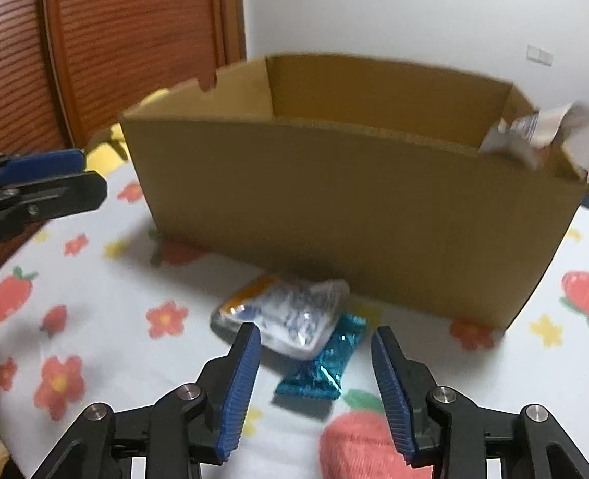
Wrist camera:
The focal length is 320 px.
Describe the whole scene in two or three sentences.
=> An open cardboard box stands on a white surface printed with flowers and strawberries, with a silvery packet and a small teal packet lying in front of it. Two dark gripper fingers reach in from the bottom edge, and part of another black-and-blue device shows at the left. Behind the box are a pale wall and some brown slatted wood.
Give an estimate of the distance between the teal packet at 324,362 and the point at 544,393. [cm]
=> 14.8 cm
Between the point at 142,438 and the silver-and-orange packet at 241,302, how far is it? [cm]
=> 14.9 cm
I need to know if the silver-and-orange packet at 241,302 is closer than 10 cm to the camera.
=> no
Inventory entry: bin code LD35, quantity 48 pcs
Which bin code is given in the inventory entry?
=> The bin code is LD35.
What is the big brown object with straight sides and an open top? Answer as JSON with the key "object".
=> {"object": "cardboard box"}
The point at 402,74 from the point at 78,194, distance? [cm]
=> 32.8 cm
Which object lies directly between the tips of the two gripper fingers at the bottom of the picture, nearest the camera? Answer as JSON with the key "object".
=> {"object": "small shiny teal packet"}
